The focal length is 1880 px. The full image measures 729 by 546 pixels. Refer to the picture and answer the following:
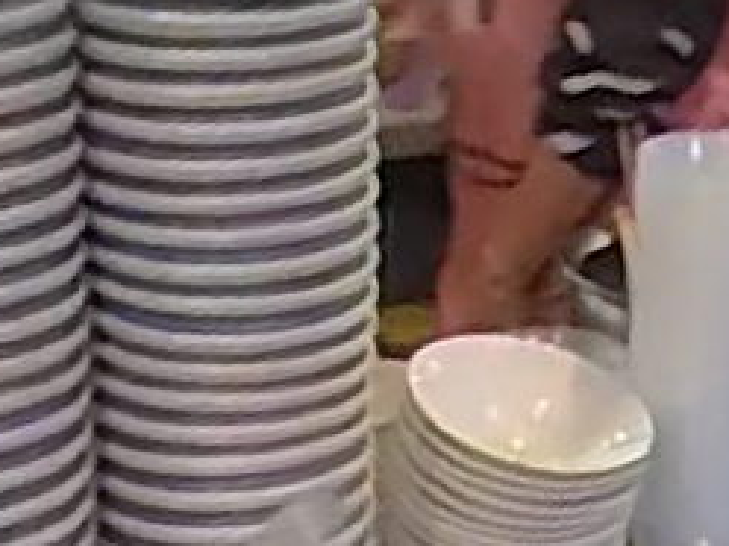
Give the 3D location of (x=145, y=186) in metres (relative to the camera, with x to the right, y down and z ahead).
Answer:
(-0.130, -0.052, 1.126)

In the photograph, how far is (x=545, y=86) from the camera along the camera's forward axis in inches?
71.72

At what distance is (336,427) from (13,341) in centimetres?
26.9

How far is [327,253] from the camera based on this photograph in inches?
46.42

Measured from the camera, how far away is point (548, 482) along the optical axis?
4.164ft

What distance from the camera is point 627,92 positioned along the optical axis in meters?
1.896

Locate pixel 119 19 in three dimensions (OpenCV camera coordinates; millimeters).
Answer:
(-141, -146, 1086)

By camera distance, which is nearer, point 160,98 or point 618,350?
point 160,98

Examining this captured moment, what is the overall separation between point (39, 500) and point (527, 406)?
1.230 feet

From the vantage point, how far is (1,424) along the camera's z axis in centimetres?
105.8

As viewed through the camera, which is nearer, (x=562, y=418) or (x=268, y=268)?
(x=268, y=268)

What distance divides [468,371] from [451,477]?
0.095 m

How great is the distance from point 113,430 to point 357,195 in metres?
0.210

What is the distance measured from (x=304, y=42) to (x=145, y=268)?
16.8cm

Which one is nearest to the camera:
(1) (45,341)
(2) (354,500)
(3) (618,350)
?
(1) (45,341)

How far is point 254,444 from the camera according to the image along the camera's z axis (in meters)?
1.197

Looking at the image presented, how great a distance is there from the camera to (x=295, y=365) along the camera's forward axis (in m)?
1.189

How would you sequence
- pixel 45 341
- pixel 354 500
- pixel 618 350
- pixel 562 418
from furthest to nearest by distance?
1. pixel 618 350
2. pixel 562 418
3. pixel 354 500
4. pixel 45 341

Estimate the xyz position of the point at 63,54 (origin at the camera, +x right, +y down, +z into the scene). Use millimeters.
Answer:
(-172, -126, 1083)

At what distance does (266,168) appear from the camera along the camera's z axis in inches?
44.76

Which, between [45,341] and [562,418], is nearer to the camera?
[45,341]

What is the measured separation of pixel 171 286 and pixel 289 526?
0.169 metres

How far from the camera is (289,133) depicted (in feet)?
3.684
